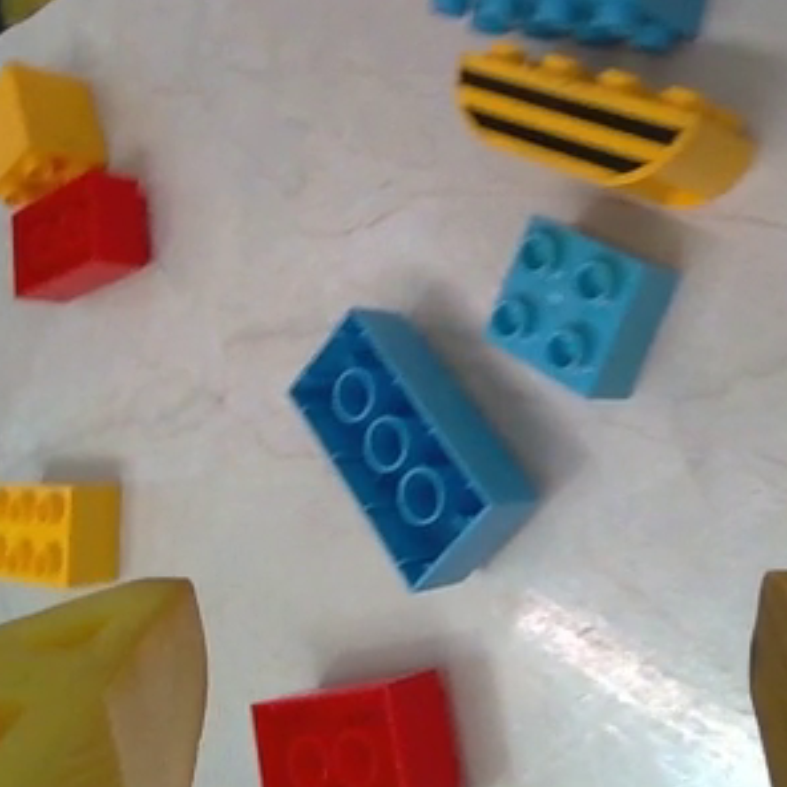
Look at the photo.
(1) Camera distance of the small red cube brick at (354, 753)? In centimeters, please.
Solution: The estimated depth of the small red cube brick at (354, 753) from the camera is 24.7 cm.
(2) open gripper how much for the small square blue brick at (583, 304)? In centimeters, please.
Solution: For the small square blue brick at (583, 304), the width is 3.6 cm.
(3) What is the depth value of the longer blue brick at (413, 448)? In centimeters, please.
Solution: Seen from the camera, the longer blue brick at (413, 448) lies at a depth of 24.8 cm.
